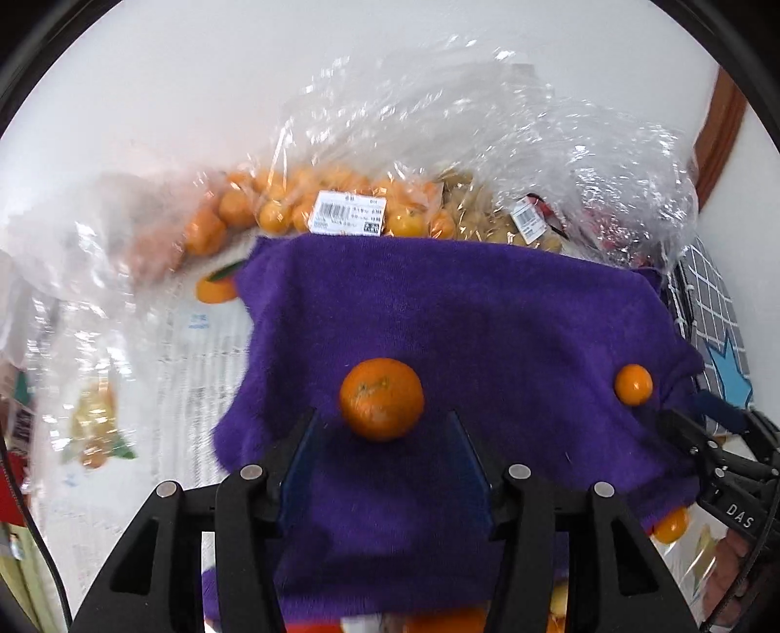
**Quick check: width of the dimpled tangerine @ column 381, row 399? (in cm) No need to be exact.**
Looks like 4 cm.

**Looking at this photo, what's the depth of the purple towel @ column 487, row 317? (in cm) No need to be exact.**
I'd say 21 cm.

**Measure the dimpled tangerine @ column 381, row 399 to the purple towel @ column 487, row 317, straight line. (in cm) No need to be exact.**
Somewhere around 11 cm.

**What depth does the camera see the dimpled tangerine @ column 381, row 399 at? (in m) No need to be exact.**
Looks like 0.14 m.

